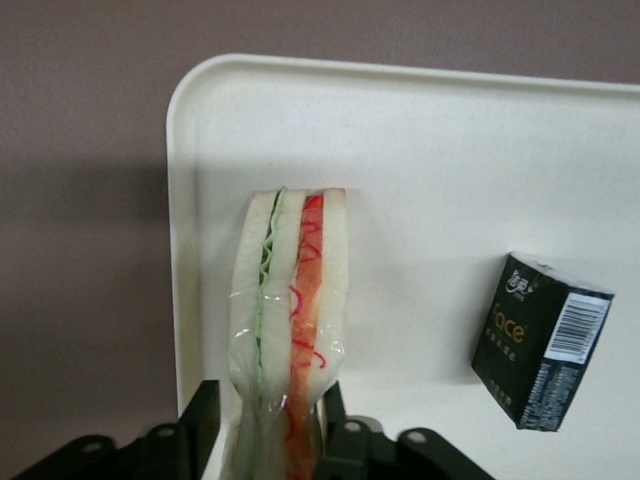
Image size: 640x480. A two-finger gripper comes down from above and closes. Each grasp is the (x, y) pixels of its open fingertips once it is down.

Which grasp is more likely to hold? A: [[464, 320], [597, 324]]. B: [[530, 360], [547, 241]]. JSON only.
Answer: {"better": "A", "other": "finger_hits_object"}

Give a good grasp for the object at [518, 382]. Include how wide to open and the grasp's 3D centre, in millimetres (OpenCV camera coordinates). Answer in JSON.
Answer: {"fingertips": [[491, 405], [534, 250]], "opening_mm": 89, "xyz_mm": [99, 46, 203]}

